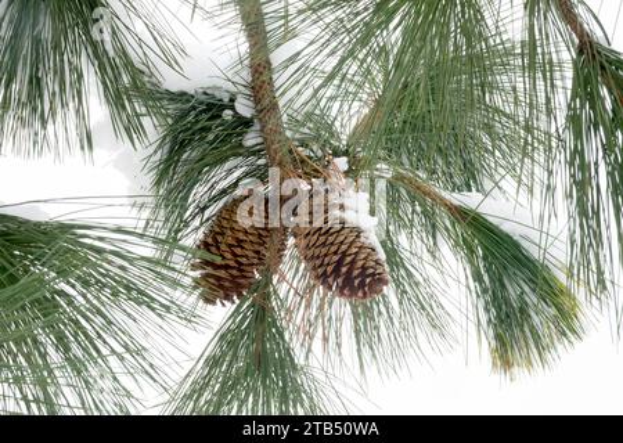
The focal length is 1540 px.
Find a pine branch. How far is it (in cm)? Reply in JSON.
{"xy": [507, 287], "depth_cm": 139.2}
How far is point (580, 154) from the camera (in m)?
1.023
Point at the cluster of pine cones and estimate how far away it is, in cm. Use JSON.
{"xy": [313, 247], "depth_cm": 126.7}
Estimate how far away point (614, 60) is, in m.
1.031
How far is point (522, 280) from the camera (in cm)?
137.7
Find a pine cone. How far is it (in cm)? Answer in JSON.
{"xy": [341, 259], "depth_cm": 124.4}
